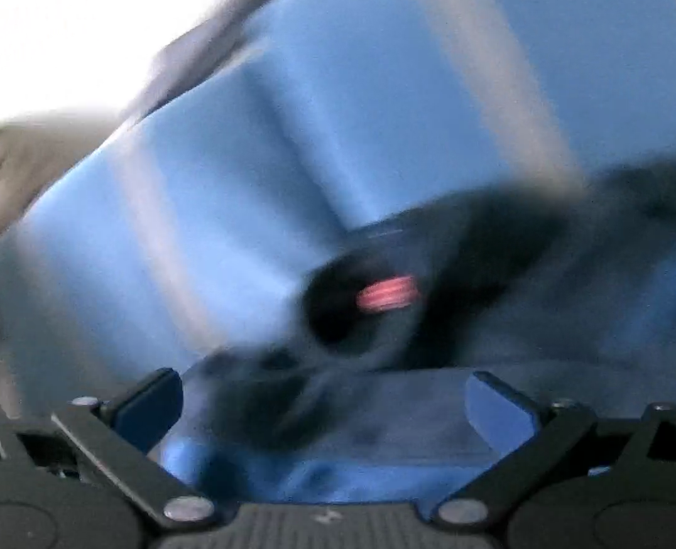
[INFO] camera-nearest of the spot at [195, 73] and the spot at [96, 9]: the spot at [195, 73]
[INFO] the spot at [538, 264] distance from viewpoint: 34.0 centimeters
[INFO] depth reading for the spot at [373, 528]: 5.3 centimeters
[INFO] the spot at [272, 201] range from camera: 45.1 centimeters
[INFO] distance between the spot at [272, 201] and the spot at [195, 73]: 23.0 centimeters
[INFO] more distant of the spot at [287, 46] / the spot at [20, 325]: the spot at [20, 325]
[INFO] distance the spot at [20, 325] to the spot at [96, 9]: 57.5 centimeters
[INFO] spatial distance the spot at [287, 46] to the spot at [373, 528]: 44.3 centimeters
